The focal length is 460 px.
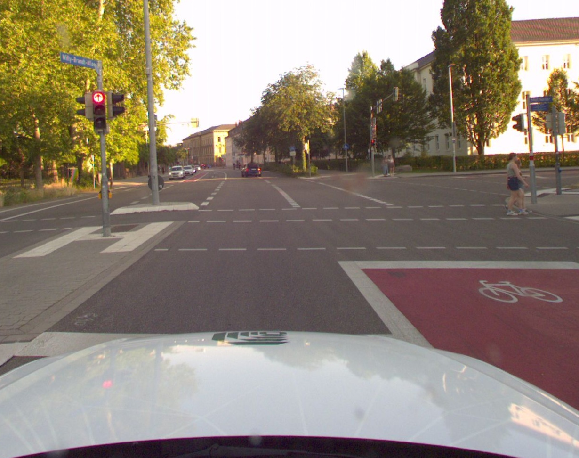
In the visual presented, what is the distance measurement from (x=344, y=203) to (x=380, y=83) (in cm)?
3248

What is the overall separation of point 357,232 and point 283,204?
22.3 feet

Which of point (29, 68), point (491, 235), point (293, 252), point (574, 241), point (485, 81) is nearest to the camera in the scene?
point (293, 252)

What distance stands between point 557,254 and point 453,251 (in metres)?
1.58

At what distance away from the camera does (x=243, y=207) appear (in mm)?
15818

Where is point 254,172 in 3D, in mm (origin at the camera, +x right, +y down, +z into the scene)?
(-3848, -5833, 46985)

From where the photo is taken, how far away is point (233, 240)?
9.10 metres

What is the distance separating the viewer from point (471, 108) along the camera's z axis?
39.7 m

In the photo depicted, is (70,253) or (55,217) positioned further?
(55,217)

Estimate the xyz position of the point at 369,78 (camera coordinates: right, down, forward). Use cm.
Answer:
(809, -1527, 4632)

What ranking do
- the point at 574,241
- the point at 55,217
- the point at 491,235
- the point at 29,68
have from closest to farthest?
the point at 574,241 < the point at 491,235 < the point at 55,217 < the point at 29,68

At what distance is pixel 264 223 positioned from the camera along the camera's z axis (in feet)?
38.0

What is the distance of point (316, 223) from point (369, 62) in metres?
46.9

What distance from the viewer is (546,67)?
173 ft

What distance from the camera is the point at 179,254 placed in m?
7.55

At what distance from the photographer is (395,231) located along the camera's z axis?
10212mm

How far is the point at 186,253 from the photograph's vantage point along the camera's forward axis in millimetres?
7765

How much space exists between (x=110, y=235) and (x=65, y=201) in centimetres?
1521

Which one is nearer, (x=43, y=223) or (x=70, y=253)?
(x=70, y=253)

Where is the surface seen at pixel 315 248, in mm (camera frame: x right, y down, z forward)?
(399, 307, 8168)

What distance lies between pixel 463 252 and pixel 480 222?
4.15 meters

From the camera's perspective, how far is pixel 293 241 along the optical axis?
29.3 feet
